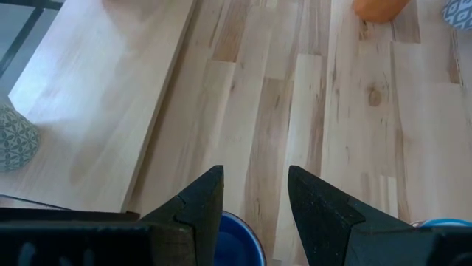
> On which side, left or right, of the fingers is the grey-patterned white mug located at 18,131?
left
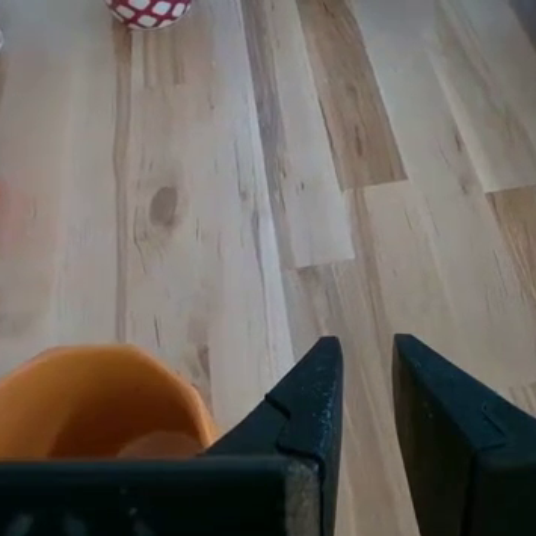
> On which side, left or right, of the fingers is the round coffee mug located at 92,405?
left
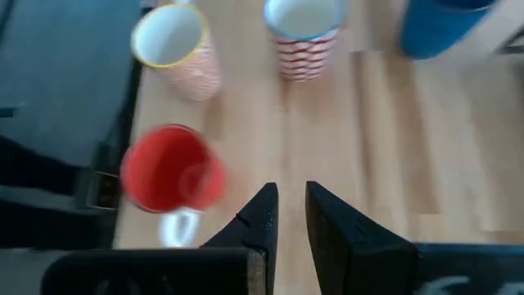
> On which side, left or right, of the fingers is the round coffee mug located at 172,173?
left
